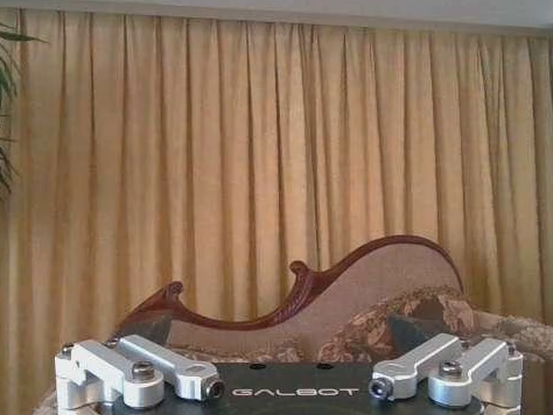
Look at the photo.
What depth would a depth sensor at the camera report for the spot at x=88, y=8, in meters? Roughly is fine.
2.5 m or so.
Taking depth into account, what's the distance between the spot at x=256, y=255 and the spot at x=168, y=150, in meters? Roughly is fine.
My estimate is 0.8 m.
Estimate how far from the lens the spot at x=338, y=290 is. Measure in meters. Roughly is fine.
2.1 m.
